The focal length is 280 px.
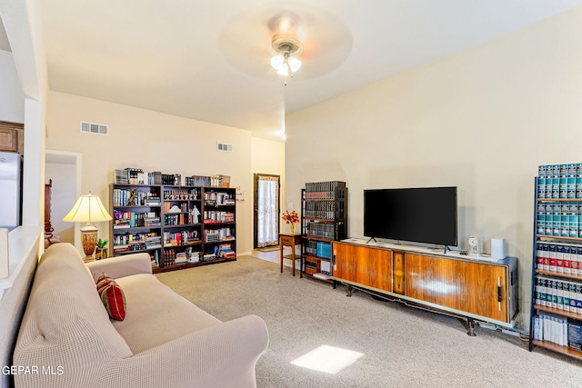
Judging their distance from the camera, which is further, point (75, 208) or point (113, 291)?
point (75, 208)

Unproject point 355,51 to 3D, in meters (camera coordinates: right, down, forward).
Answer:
(0.74, -1.65, 3.20)

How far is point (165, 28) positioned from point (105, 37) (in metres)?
0.72

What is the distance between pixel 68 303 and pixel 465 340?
3.09 meters

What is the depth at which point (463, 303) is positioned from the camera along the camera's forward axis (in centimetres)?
277

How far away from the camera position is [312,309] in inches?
132

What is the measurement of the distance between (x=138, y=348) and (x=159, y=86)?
383 centimetres

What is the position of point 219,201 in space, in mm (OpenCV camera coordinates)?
(-1527, 156, 5934)

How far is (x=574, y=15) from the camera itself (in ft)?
8.21

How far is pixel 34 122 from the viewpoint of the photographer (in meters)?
2.42

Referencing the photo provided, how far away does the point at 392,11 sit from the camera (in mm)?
2541

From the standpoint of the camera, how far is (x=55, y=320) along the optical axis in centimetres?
106

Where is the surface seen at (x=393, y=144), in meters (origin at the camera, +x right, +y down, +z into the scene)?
(1.42, -0.69, 3.85)

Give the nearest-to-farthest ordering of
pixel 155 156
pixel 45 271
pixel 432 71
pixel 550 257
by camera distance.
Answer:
pixel 45 271 < pixel 550 257 < pixel 432 71 < pixel 155 156

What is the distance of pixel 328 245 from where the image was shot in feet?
14.1

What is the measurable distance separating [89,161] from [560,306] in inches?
248

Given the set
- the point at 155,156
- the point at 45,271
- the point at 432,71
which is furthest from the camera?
the point at 155,156

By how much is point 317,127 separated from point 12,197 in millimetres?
4077

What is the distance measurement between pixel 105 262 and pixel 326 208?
2.93 metres

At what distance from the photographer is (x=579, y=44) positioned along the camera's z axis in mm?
2488

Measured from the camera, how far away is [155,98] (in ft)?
15.4

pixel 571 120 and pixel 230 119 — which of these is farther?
pixel 230 119

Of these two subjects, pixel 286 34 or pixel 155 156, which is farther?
pixel 155 156
